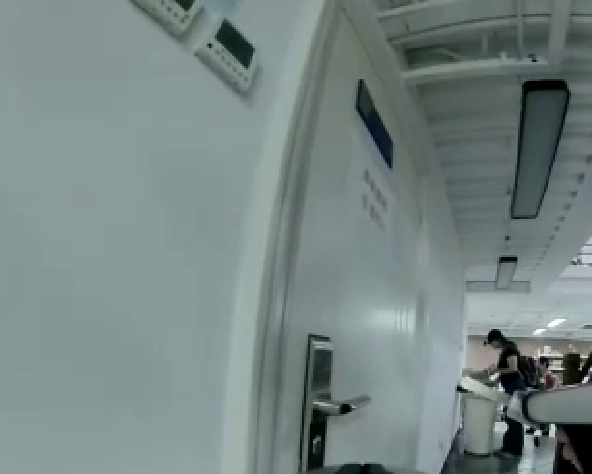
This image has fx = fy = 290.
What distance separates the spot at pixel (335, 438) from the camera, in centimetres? About 49.4 cm from the camera.
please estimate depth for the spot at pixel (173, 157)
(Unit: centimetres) Roughly 32.6 cm.
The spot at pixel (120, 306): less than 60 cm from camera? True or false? True
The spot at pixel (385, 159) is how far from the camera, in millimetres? It's roughly 943 mm from the lens.
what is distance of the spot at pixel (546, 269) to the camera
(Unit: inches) 112.7 in from the camera.
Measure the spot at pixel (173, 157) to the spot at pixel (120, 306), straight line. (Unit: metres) I'd say 0.164 m.
